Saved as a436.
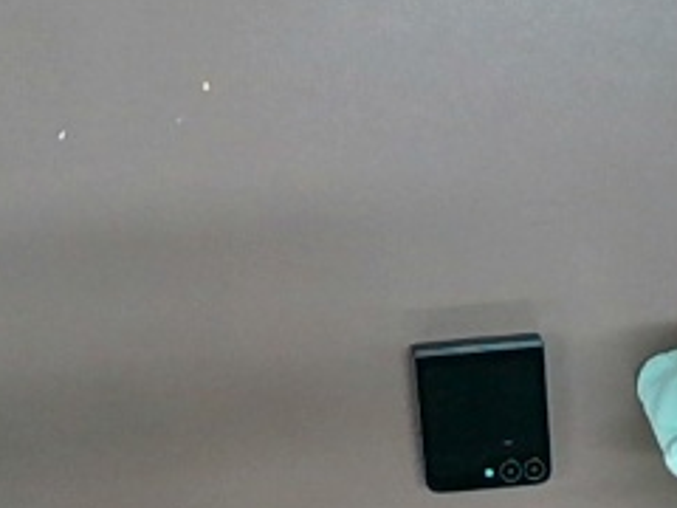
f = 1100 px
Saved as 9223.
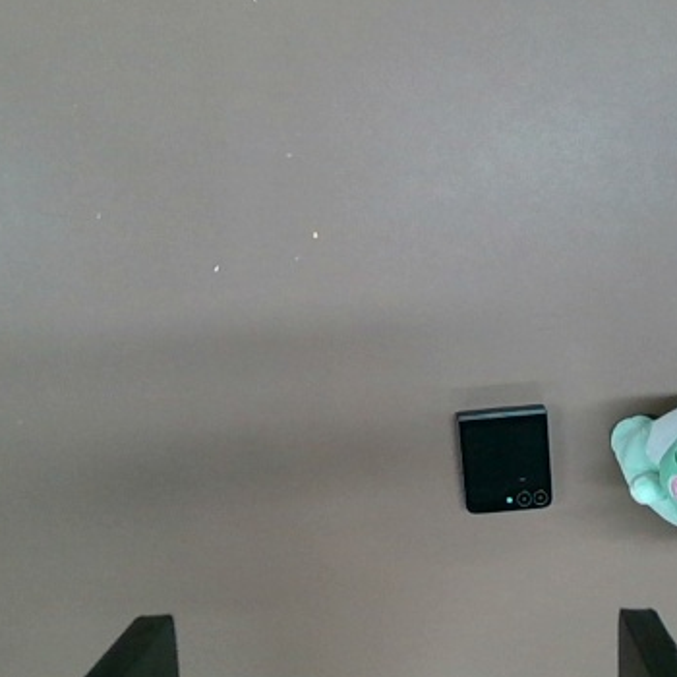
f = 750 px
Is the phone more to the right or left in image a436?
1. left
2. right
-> 2
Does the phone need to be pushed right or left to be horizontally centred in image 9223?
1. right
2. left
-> 2
